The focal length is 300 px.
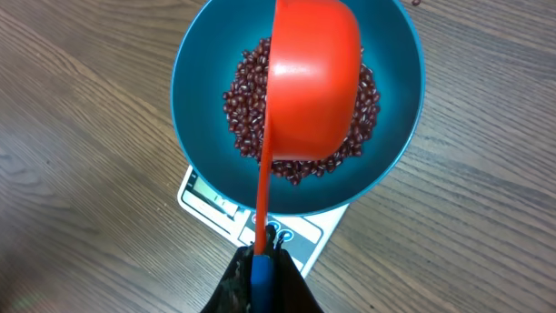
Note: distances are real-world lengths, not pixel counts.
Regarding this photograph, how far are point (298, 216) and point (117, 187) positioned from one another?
0.26 metres

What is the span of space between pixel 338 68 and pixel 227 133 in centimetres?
16.8

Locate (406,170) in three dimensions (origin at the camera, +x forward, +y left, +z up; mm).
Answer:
(266, -115, -13)

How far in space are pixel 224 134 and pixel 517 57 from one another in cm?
25.3

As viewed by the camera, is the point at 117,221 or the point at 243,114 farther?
the point at 117,221

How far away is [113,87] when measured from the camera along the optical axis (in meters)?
0.35

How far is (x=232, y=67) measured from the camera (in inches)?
10.07

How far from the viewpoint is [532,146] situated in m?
0.24

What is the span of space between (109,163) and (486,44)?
1.330ft

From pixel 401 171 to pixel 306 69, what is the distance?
20.3 centimetres

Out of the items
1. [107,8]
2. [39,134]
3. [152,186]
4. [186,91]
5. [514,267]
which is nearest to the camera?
[186,91]

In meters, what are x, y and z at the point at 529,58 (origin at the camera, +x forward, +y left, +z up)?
(0.245, -0.207, 0.080)

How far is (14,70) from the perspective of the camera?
0.39 metres

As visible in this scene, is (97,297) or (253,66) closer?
(253,66)

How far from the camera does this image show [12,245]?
0.39 m

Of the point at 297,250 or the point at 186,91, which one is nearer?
the point at 186,91

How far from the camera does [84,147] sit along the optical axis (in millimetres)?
358

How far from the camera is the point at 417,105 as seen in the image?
0.559 feet

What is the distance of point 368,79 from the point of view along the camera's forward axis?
22.9 centimetres

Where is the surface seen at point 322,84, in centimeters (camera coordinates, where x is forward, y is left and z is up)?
(9.8, -1.5, 2.4)

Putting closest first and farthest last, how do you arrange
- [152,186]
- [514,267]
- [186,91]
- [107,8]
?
1. [186,91]
2. [514,267]
3. [152,186]
4. [107,8]

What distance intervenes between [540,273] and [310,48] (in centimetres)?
27.7

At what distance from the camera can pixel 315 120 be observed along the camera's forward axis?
0.10 meters
